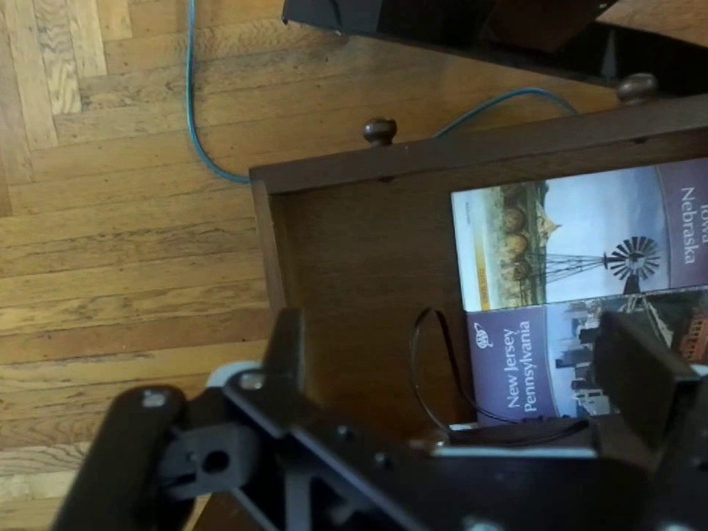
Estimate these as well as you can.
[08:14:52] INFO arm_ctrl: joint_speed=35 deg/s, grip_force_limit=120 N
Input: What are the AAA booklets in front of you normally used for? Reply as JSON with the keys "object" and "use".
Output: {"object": "AAA booklets", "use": "planning trips and finding travel information"}
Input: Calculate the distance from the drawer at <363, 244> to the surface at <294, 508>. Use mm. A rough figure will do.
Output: 348
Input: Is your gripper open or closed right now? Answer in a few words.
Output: It's open.
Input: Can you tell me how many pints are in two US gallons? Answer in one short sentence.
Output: There are 16 US pints in two US gallons.
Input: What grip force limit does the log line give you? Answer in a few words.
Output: 120 N.
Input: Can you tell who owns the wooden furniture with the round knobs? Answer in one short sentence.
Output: No, I can't tell who owns it from a photo.
